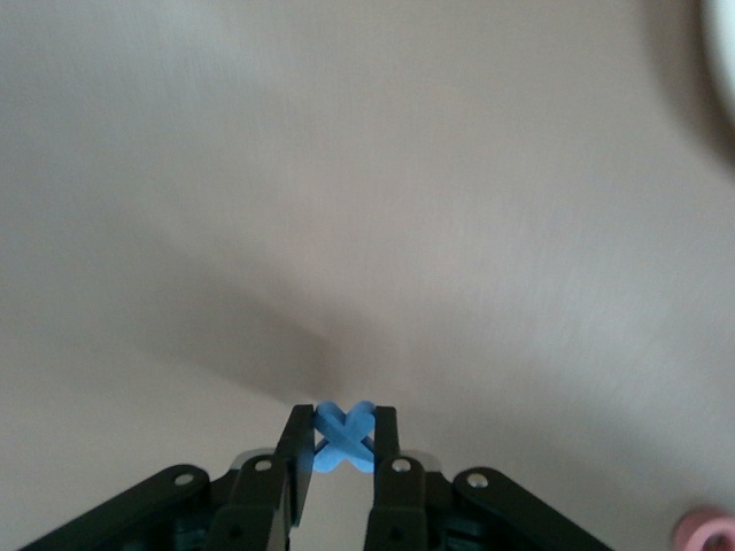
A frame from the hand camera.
Could you estimate how far the small blue X-shaped letter at 342,436 is from the camera in inches?
Answer: 6.1 in, roughly.
How far is the spot at pixel 316,444 from me, looking through this camera in inches?
Answer: It's roughly 6.3 in from the lens.
What's nearer the camera in this picture, the spot at pixel 431,464 or the spot at pixel 154,38?
Answer: The spot at pixel 154,38 is nearer the lens.
what depth is the spot at pixel 63,281 at
In inches, please.
Answer: About 7.1 in.
Estimate the distance between the camera and the spot at pixel 373,217. In inches, please.
Answer: Roughly 7.1 in from the viewpoint.
quick q: the spot at pixel 450,434 under 3.9 in from the cam? Return a boolean.
Answer: False
